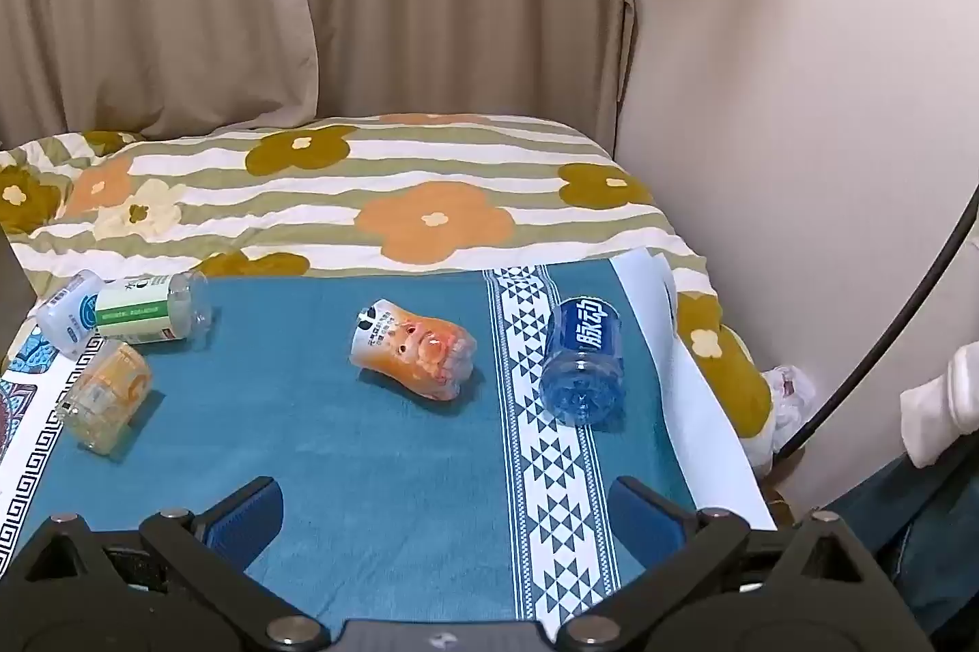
[request] Imagine someone sliding the blue cup at (x=586, y=362) over to the orange cartoon cup at (x=415, y=350). Right or left, in the image?
[reply] left
[request] Looking at the gripper camera image, is the orange cartoon cup at (x=415, y=350) narrower than 10 cm? (Y/N)
[reply] Y.
[request] Fingers open to 2.7 cm. Is the blue cup at (x=586, y=362) too wide for them? (Y/N)
[reply] Y.
